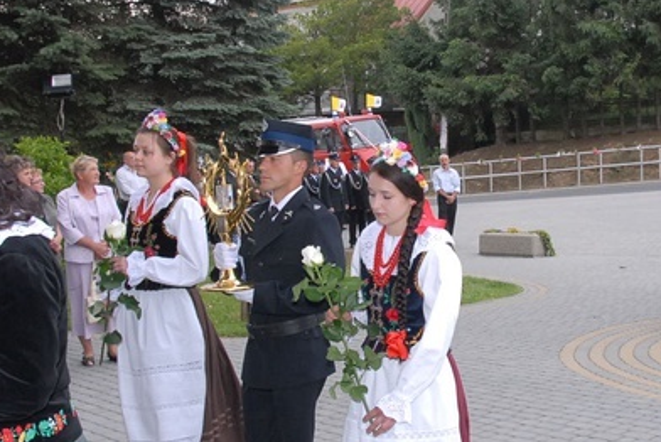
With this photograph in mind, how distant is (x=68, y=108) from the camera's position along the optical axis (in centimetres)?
2360

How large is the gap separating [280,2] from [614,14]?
1567 centimetres

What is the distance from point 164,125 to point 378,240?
167cm

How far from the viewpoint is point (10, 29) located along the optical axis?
73.7 ft

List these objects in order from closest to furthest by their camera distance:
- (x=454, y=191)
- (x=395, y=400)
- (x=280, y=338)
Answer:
(x=395, y=400)
(x=280, y=338)
(x=454, y=191)

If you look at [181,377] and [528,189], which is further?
[528,189]

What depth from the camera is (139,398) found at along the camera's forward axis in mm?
5066

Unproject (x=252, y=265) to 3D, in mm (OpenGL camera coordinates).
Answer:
(-370, -213, -4608)

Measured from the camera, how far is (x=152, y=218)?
510 centimetres

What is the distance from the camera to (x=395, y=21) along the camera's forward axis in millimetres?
42923

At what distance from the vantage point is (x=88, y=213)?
925cm

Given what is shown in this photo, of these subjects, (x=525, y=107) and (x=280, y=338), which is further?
(x=525, y=107)

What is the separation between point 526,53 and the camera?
123ft

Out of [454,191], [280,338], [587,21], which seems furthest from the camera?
[587,21]

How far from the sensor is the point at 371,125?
28694 millimetres

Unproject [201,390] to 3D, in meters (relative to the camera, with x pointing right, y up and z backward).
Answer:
(-0.66, -0.88, -5.01)

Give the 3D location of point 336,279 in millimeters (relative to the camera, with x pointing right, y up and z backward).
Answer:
(27, -231, -3779)

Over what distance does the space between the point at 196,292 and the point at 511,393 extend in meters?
3.42

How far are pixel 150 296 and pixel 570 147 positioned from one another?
35345mm

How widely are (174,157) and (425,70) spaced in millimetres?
34986

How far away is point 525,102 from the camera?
38.2m

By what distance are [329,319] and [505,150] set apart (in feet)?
123

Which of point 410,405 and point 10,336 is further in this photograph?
point 410,405
